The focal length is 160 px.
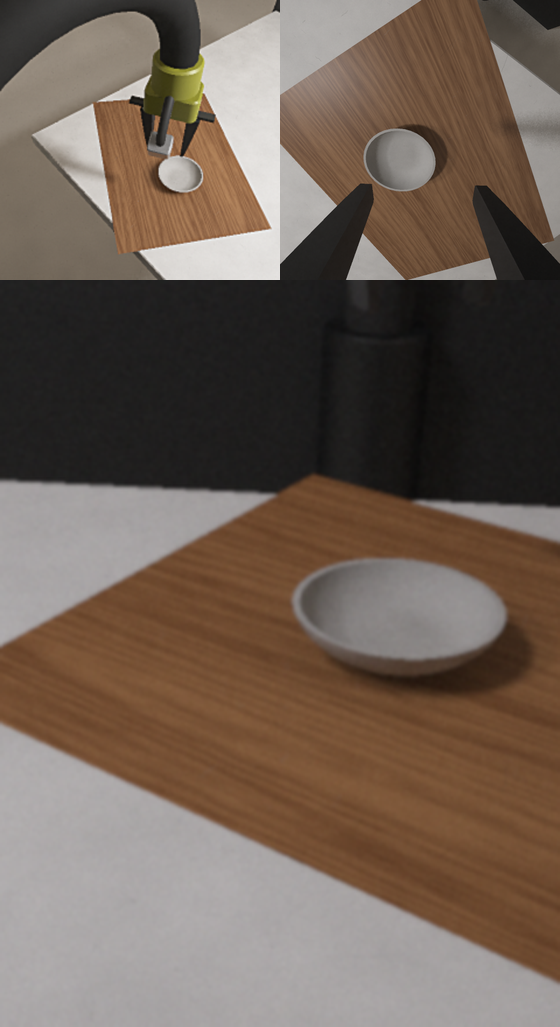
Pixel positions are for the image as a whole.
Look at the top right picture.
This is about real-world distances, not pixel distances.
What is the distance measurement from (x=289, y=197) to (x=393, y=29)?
11.95 inches

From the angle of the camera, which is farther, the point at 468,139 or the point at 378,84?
the point at 468,139

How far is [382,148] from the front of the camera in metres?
0.226

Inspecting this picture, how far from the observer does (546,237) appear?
0.282 metres

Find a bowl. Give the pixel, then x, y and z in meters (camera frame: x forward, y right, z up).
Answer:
(399, 159), at (0.233, -0.029, -0.028)

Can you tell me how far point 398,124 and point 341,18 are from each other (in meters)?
0.127

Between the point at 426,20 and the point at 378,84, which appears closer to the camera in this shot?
the point at 426,20

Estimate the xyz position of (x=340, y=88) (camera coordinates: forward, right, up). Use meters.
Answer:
(0.203, -0.097, 0.064)

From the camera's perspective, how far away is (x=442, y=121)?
0.694 ft

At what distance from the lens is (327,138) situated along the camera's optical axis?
0.231 metres

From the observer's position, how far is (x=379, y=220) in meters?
0.288

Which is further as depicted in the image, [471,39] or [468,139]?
[468,139]

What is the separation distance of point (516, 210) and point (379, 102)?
0.266 m

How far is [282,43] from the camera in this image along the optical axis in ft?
0.617

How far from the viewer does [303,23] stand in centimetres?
17.9

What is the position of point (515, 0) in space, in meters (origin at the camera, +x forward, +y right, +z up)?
(0.649, 0.384, 0.560)

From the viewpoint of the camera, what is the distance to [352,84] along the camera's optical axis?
20.0 cm

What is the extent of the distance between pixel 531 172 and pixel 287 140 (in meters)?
0.350
